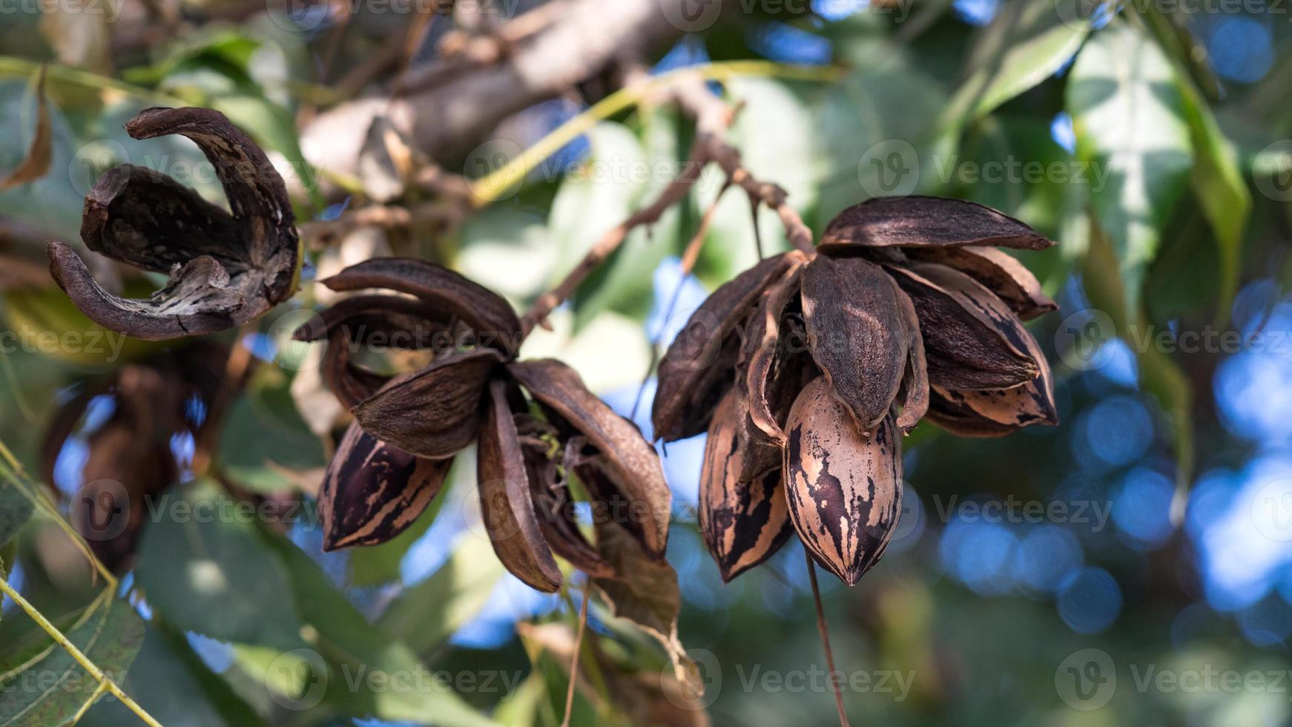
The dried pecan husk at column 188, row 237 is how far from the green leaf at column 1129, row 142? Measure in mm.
Looks like 215 mm.
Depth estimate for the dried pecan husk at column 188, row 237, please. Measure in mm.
It's roughly 312 mm from the lens.
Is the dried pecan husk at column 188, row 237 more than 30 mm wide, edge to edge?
yes
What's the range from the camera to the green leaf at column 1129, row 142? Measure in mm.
Somewhere near 374 mm.
